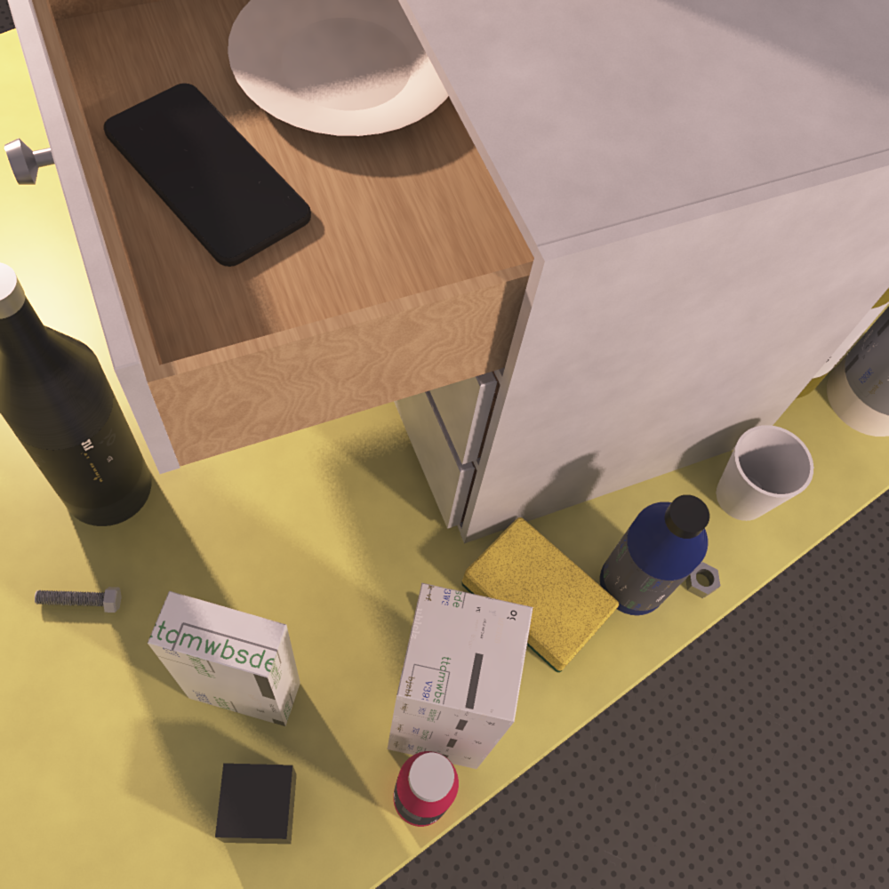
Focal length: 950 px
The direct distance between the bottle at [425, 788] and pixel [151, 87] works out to 52.8 centimeters.
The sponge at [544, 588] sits 79.7 centimeters from the camera.
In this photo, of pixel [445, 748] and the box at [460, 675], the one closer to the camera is the box at [460, 675].
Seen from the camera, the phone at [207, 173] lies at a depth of 64.4 centimeters.
